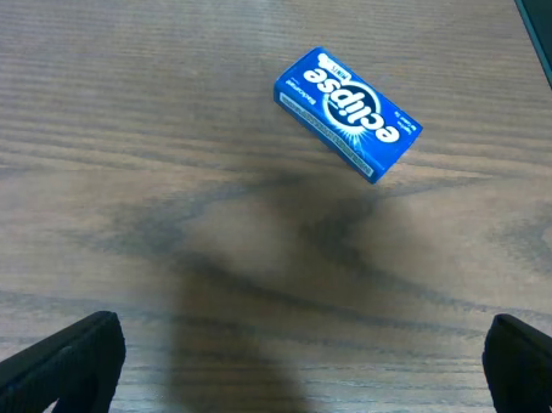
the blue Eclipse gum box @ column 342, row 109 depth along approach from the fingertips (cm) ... 13.7
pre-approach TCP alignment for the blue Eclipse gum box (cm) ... right 2.2 and up 2.1
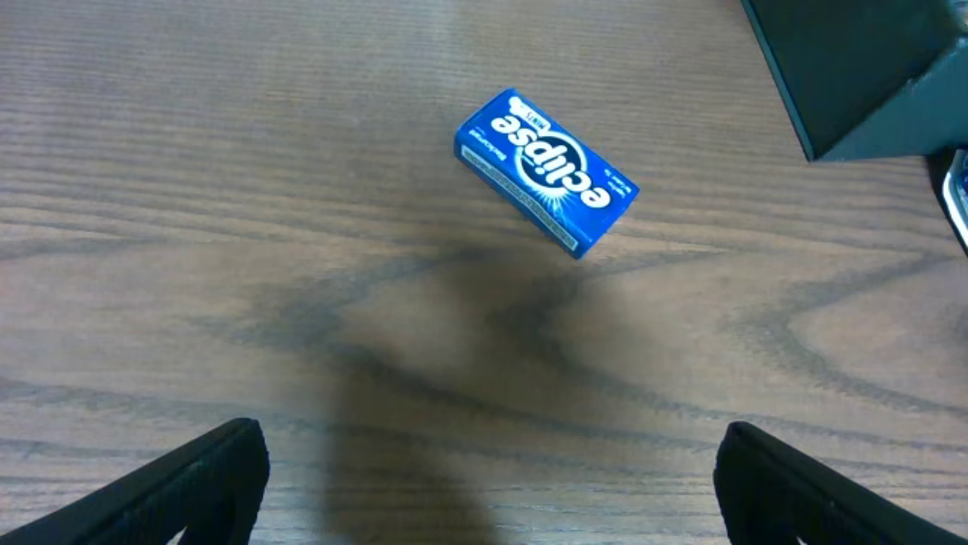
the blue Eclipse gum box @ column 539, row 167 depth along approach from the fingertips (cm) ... 13.7
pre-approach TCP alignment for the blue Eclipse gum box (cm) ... right 2.2 and up 2.1
